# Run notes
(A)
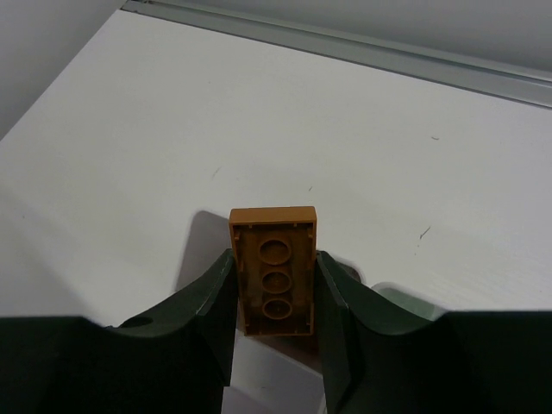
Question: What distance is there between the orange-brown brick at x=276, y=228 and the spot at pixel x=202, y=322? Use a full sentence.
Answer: The straight-line distance between the orange-brown brick at x=276, y=228 and the spot at pixel x=202, y=322 is 58 mm.

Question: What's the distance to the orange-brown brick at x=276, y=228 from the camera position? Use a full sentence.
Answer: The depth of the orange-brown brick at x=276, y=228 is 130 mm.

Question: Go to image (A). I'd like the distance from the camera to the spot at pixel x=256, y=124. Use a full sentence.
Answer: The distance between the lens and the spot at pixel x=256, y=124 is 364 mm.

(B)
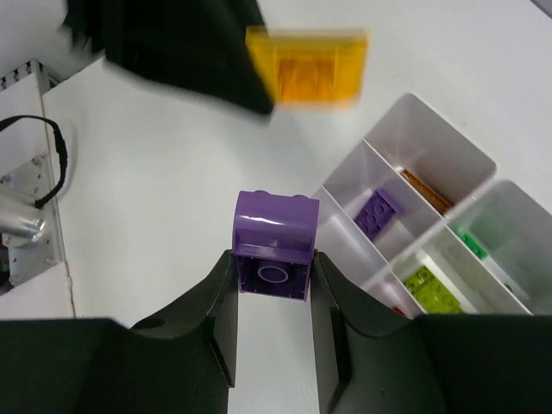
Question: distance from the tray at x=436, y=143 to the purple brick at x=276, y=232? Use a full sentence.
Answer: The distance from the tray at x=436, y=143 to the purple brick at x=276, y=232 is 219 mm.

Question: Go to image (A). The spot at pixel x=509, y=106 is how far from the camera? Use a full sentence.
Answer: In camera coordinates, the spot at pixel x=509, y=106 has a depth of 302 mm.

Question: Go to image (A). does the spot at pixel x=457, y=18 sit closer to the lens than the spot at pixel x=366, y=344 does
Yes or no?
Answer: No

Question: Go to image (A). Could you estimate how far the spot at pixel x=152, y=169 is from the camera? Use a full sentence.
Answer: The scene depth at the spot at pixel x=152, y=169 is 374 mm.

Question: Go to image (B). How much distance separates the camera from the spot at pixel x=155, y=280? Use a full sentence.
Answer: The picture puts the spot at pixel x=155, y=280 at a depth of 427 mm.

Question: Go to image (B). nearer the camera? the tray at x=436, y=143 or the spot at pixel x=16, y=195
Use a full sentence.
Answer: When the tray at x=436, y=143 and the spot at pixel x=16, y=195 are compared by distance to the camera, the closer is the tray at x=436, y=143.

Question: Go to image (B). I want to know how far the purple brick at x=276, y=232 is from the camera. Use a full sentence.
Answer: The purple brick at x=276, y=232 lies at roughly 126 mm from the camera.

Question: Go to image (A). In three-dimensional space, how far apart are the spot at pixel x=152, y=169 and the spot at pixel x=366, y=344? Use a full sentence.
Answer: The spot at pixel x=152, y=169 and the spot at pixel x=366, y=344 are 358 mm apart.

